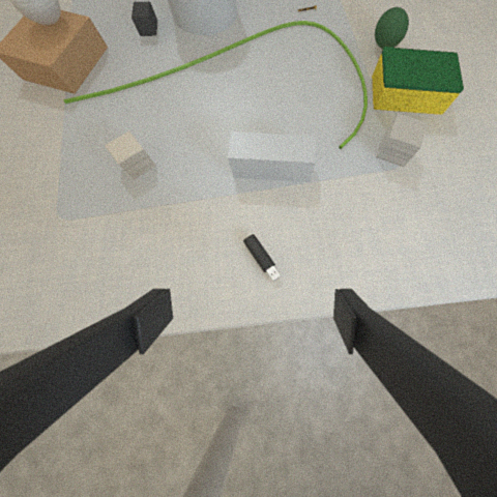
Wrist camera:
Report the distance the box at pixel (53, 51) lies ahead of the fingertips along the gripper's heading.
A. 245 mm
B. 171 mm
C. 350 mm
B
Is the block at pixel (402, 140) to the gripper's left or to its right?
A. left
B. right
B
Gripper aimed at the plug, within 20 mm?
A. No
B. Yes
B
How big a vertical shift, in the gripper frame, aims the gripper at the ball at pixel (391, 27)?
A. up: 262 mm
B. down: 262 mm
A
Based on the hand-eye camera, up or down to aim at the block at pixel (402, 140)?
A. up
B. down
A
